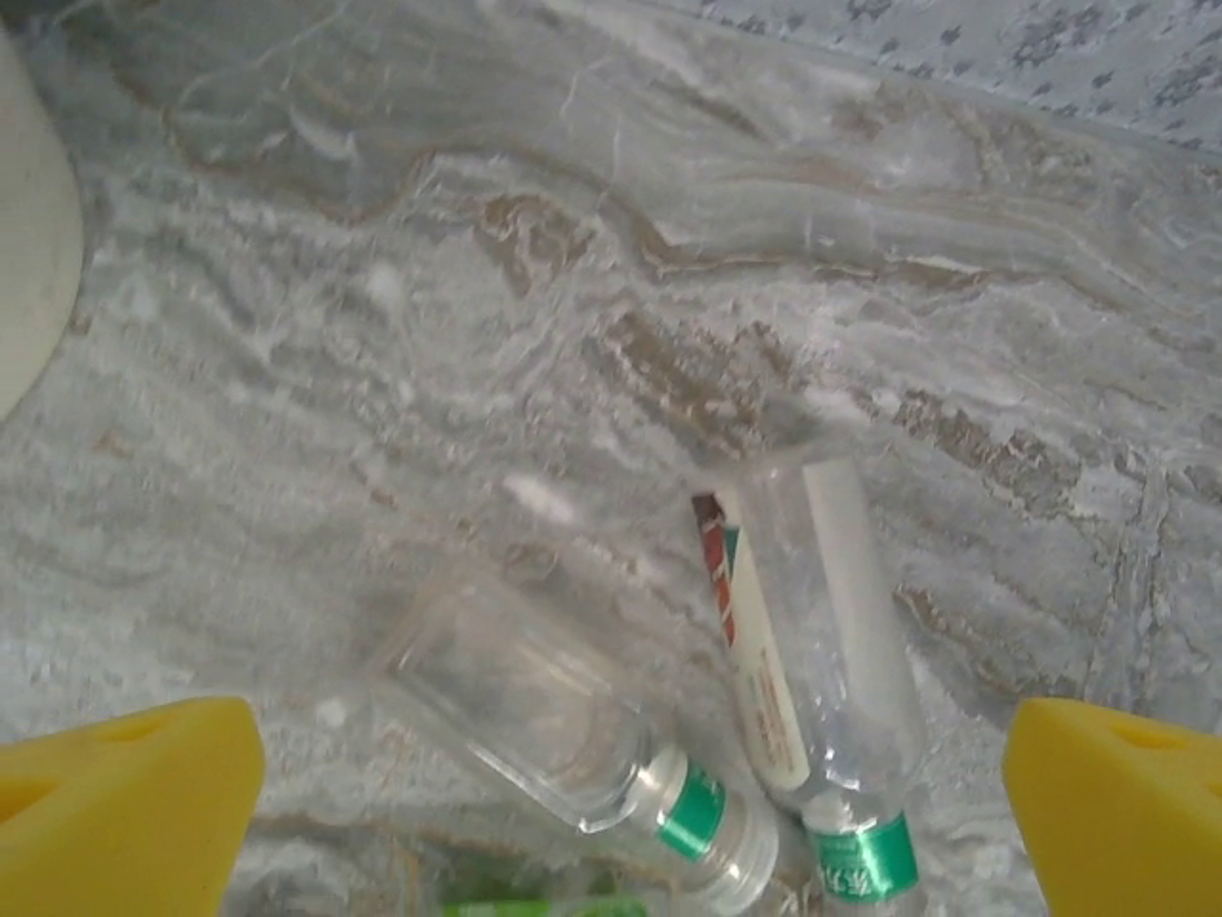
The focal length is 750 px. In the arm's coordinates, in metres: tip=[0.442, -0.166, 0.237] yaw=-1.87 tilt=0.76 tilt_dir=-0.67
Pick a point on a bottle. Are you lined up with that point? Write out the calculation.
Bottle: at (506, 679)
Where the gripper would land if it went straight down: (452, 681)
Gap right in the image ~ 0.022 m
Gap up in the image ~ 0.000 m
Image right, in the arm's axes = (cos(yaw), sin(yaw)) = (cos(-1.87), sin(-1.87)) = (-0.295, -0.956)
Image up, in the arm's axes = (-sin(yaw), cos(yaw)) = (0.956, -0.295)
Move = gap right * image right + gap up * image up = 0.022 * (-0.295, -0.956) + 0.000 * (0.956, -0.295) = (-0.006, -0.021) m
Target = tip + move = (0.442, -0.166) + (-0.006, -0.021) = (0.436, -0.187) m
Length of the move = sqrt((-0.006)**2 + (-0.021)**2) = 0.022 m
Lined up (within 0.02 m)? 0.022 >= 0.02, so no
